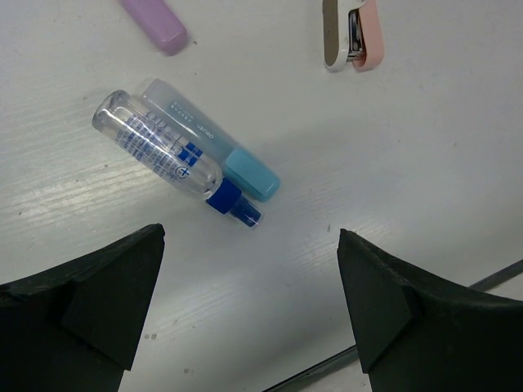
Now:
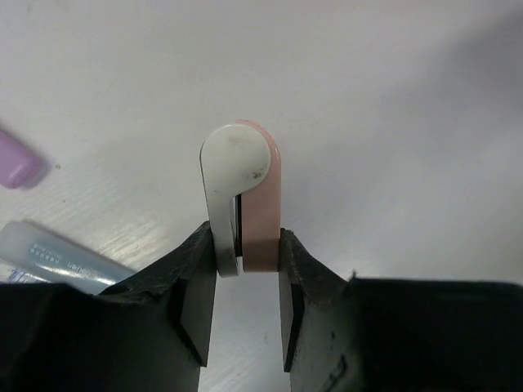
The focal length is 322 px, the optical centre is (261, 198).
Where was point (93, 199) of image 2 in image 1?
[218, 78]
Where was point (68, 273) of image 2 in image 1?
[194, 133]
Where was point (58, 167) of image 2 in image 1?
[195, 43]
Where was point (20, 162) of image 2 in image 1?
[178, 30]
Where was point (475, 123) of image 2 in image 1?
out of view
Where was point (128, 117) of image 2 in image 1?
[258, 13]
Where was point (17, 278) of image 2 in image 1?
[161, 125]
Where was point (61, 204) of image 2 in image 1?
[193, 76]
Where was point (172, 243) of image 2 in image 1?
[273, 131]
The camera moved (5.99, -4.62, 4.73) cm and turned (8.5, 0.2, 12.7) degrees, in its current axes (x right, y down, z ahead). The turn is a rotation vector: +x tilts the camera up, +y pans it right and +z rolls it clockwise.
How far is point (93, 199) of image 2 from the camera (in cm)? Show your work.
In image 1: (218, 78)
Lens distortion: small
Without the rotation = (218, 78) rotated by (-8.5, -0.2, -12.7) degrees = (199, 141)
Disparity in x = 199 - 93 = 106 px
Pixels from centre = 199 - 261 = -62 px
Depth = (focal length * move right - pixels from centre * move ahead) / disparity = (322 * 5.99 - (-62) * 4.73) / 106 = (1928.78 - (-293.26)) / 106 = 2222.04 / 106 = 21.0 cm
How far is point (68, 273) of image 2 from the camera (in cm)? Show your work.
In image 1: (194, 133)
Lens distortion: small
Without the rotation = (194, 133) rotated by (-8.5, -0.2, -12.7) degrees = (187, 197)
Disparity in x = 187 - 68 = 119 px
Pixels from centre = 187 - 261 = -74 px
Depth = (focal length * move right - pixels from centre * move ahead) / disparity = (322 * 5.99 - (-74) * 4.73) / 119 = (1928.78 - (-350.02)) / 119 = 2278.8 / 119 = 19.1 cm
